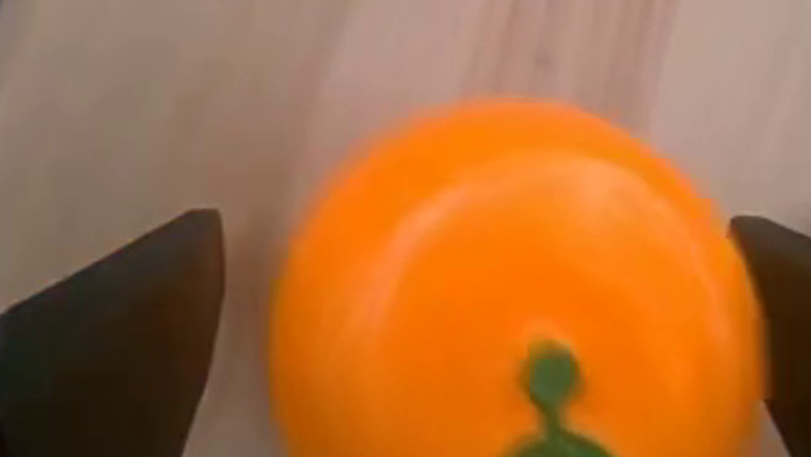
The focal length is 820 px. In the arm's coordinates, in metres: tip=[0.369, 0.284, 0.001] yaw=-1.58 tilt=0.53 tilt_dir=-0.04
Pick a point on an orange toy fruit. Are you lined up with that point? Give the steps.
Orange toy fruit: at (515, 335)
Where the gripper would land: (486, 260)
Offset right in the image: about -0.001 m
Offset up in the image: about -0.008 m
Image right, in the arm's axes = (cos(yaw), sin(yaw)) = (cos(-1.58), sin(-1.58)) = (-0.009, -1.000)
Image up, in the arm's axes = (-sin(yaw), cos(yaw)) = (1.000, -0.009)
Move = offset right * image right + offset up * image up = -0.001 * (-0.009, -1.000) + (-0.008) * (1.000, -0.009) = (-0.008, 0.001) m
Target = tip + move = (0.369, 0.284) + (-0.008, 0.001) = (0.361, 0.285) m
Length of the move = sqrt((-0.008)^2 + 0.001^2) = 0.008 m
Lined up (within 0.02 m)? 0.008 < 0.02, so yes
